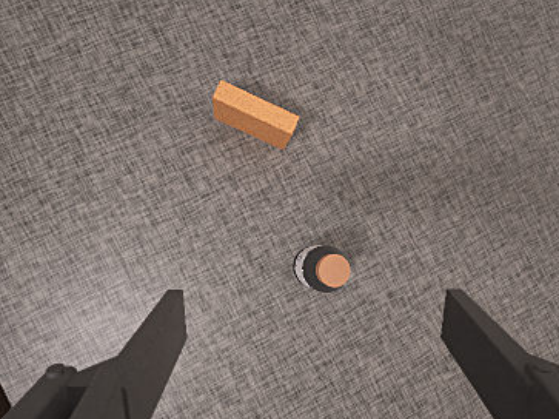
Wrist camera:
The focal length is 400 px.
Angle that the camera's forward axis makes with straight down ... 9°
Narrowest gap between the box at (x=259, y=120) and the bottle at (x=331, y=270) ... 11.5 cm
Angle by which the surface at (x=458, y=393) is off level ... 0°
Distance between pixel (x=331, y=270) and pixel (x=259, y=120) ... 16.4 cm
